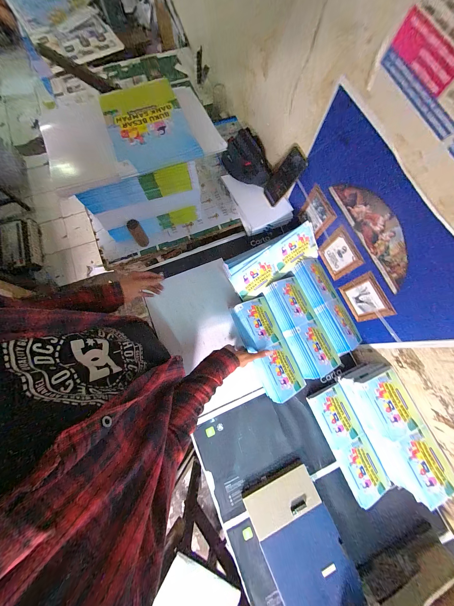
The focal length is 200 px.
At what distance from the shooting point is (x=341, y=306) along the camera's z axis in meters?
0.66

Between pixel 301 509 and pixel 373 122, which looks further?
pixel 301 509

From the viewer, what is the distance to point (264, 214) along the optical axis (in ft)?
2.39

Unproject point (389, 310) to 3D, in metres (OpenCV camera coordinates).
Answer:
(0.423, 0.021, 0.520)

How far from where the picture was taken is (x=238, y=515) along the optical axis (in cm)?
58.5

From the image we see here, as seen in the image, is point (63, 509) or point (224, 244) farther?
point (224, 244)

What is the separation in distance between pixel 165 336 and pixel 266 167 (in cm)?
68.9

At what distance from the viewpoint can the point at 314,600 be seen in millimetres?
541

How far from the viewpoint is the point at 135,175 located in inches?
19.75

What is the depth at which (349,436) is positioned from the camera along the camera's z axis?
0.61 meters

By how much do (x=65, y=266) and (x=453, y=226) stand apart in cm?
218.7

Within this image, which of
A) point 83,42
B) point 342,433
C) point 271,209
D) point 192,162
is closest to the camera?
point 192,162

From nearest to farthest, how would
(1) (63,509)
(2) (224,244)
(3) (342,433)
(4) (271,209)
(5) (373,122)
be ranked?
(1) (63,509) < (5) (373,122) < (3) (342,433) < (4) (271,209) < (2) (224,244)

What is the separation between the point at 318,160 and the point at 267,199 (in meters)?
0.19

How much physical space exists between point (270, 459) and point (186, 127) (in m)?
1.00

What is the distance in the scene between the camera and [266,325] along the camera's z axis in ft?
2.09

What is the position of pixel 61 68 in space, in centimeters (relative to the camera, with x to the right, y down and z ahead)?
(-79.9, -112.8, 96.2)

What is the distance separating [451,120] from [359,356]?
0.62m

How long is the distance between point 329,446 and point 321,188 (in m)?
0.79

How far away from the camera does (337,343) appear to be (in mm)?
607

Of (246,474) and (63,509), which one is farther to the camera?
(246,474)

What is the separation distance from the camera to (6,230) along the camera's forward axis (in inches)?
64.23

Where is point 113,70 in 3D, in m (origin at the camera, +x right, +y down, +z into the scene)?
(-0.567, -1.159, 0.996)
